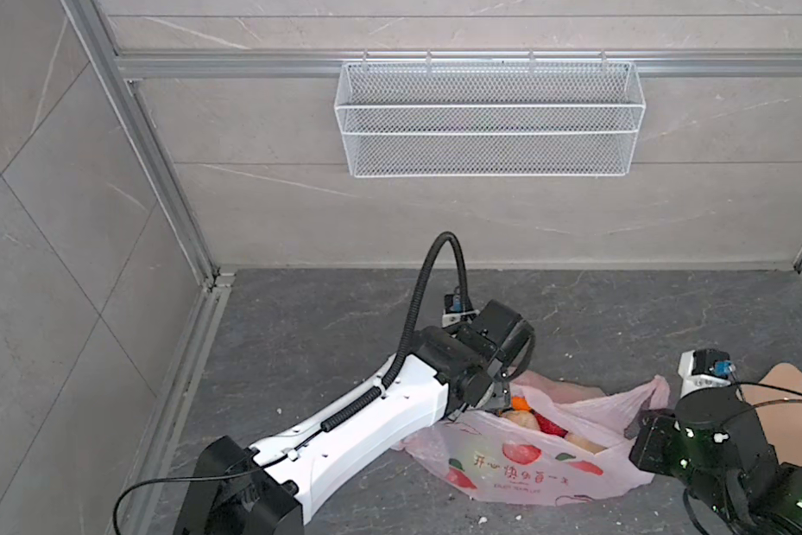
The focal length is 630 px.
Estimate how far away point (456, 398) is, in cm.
61.0
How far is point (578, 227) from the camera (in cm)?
118.7
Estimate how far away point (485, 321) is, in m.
0.675
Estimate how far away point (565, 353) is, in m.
1.098
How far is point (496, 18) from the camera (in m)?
0.893
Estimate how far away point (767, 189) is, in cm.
112.6
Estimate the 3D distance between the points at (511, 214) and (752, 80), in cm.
44.8
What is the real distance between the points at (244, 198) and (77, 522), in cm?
57.6
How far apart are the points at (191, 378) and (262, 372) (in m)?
0.128
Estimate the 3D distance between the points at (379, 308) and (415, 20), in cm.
49.4
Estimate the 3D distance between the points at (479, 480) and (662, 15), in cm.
70.9
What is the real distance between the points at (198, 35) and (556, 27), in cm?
52.0
